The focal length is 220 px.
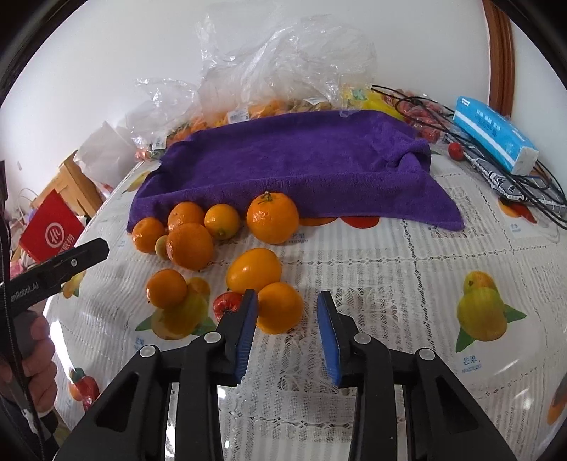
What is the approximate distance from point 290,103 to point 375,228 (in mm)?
331

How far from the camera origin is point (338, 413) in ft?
0.307

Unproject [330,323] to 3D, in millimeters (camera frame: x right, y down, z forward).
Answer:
(17, 32, 81)

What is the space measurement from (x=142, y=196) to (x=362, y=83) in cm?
38.1

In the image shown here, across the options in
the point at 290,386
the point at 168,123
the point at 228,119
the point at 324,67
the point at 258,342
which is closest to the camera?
the point at 290,386

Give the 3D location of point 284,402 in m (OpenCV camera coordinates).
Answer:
(-0.002, 0.095, 0.104)

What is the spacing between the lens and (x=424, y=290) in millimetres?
136

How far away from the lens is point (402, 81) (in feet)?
1.185

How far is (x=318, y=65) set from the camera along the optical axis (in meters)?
0.257

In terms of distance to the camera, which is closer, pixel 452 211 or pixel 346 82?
pixel 452 211

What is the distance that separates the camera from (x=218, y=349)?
0.222 ft

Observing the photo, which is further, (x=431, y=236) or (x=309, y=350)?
(x=431, y=236)

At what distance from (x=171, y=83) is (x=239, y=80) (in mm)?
127

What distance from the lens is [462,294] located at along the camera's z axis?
12.4 centimetres

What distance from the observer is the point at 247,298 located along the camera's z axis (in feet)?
0.331

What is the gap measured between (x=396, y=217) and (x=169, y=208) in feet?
0.783

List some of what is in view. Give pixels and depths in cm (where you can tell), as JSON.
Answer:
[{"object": "small red fruit", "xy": [227, 305], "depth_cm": 13.8}, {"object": "blue tissue pack", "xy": [494, 134]}, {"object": "purple towel-lined tray", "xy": [301, 156], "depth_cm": 27.8}, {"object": "small orange", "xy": [280, 306], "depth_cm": 12.2}]

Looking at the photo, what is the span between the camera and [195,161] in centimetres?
33.2
